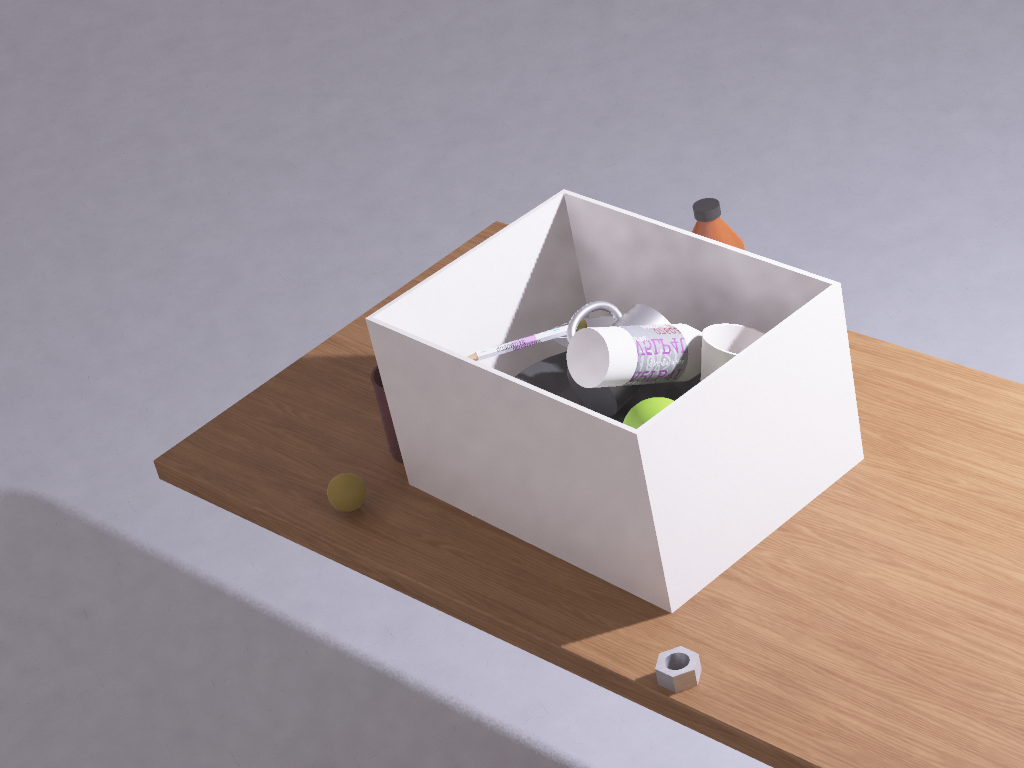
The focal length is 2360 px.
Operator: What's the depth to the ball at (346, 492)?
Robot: Close to 2.56 metres.
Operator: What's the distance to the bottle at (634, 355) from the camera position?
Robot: That's 2.35 metres.
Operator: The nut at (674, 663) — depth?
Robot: Approximately 2.26 metres.
